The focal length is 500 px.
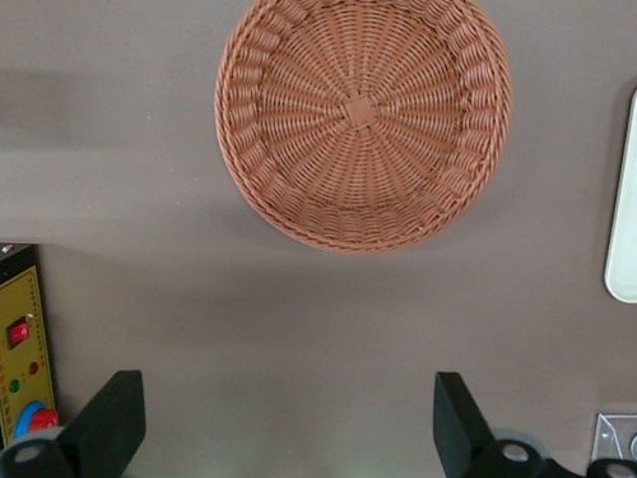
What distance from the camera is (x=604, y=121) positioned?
1.748ft

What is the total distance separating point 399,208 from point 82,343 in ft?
1.404

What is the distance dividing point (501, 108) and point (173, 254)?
1.303 feet

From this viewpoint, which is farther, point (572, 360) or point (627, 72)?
point (572, 360)

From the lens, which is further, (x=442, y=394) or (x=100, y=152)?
(x=100, y=152)

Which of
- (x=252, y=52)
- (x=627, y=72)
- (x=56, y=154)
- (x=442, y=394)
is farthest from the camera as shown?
(x=56, y=154)

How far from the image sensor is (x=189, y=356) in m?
0.631

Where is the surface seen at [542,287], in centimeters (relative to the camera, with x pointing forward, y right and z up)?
(59.1, 27.0, -5.8)

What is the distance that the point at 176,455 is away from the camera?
67.4 cm

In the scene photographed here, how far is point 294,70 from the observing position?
514mm

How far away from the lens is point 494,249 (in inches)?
22.78

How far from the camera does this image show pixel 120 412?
5.32 inches

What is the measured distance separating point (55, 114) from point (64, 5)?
4.52 inches

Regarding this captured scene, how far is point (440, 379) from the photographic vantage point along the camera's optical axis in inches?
5.57

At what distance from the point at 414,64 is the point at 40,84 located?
1.337 feet

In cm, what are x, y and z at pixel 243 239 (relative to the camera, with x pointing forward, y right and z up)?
(58.4, -8.7, 0.1)

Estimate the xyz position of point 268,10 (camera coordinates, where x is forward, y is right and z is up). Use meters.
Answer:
(0.465, -0.048, 0.219)

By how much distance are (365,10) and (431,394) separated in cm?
46.5

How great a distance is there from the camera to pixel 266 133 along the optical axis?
0.531m

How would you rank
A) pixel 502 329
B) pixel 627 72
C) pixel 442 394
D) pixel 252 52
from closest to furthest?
pixel 442 394, pixel 252 52, pixel 627 72, pixel 502 329

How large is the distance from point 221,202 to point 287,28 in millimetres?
204

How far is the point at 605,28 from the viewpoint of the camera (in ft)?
1.658

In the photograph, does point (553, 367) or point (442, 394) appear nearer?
point (442, 394)
